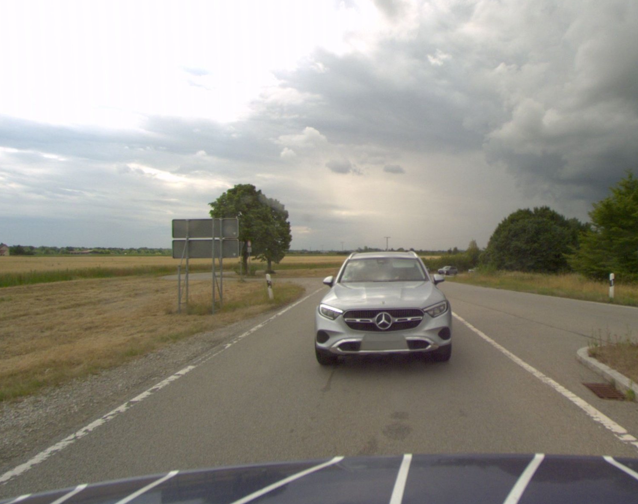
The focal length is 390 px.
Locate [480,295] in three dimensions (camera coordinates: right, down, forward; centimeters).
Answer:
(723, 194, 1615)

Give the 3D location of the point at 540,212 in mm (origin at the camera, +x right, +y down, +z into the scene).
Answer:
(27170, -4893, 43054)

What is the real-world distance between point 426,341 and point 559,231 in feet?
125

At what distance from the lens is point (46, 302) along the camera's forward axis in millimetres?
17527

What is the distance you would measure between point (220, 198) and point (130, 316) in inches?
964

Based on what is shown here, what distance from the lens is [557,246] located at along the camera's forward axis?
33.9m

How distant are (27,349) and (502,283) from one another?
911 inches

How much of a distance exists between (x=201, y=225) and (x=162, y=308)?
362 centimetres

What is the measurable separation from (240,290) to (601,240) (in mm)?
20752

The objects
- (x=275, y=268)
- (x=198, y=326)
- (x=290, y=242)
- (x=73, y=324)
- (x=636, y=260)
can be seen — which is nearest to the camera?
(x=198, y=326)

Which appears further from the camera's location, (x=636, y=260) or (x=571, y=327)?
(x=636, y=260)

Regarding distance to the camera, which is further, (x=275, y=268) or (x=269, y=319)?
(x=275, y=268)

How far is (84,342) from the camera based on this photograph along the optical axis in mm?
9876

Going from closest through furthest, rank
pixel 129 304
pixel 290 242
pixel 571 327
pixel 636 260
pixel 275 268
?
pixel 571 327, pixel 129 304, pixel 636 260, pixel 290 242, pixel 275 268

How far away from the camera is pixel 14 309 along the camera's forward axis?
15.6 metres

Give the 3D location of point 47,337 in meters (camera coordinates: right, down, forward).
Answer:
(-6.25, 2.09, 11.13)

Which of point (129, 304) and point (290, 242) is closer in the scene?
point (129, 304)

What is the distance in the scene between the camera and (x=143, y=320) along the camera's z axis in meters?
12.7

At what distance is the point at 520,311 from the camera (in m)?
10.6

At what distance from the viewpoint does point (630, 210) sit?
17841mm

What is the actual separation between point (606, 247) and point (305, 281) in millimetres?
20164

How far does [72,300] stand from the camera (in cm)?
1783

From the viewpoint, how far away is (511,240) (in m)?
36.8
